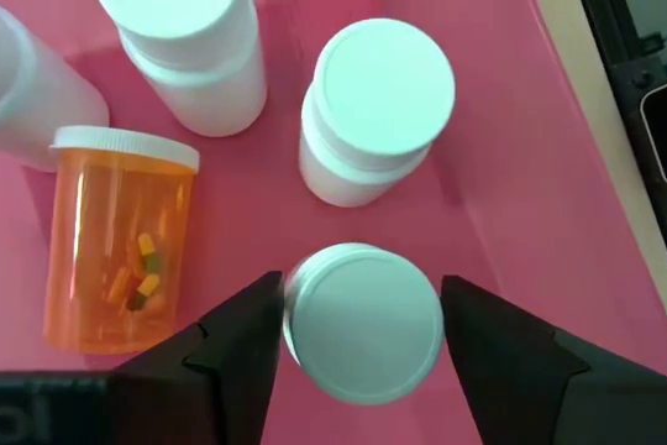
**Question:** How far is it from the fingertips to the white pill bottle at pixel (364, 324), in cm?
**Answer:** approx 1.8 centimetres

**Question:** Determine how far the end effector tips are from the orange bottle at pixel (120, 247). Answer in cm.
**Answer:** About 7.9 centimetres from the orange bottle at pixel (120, 247).

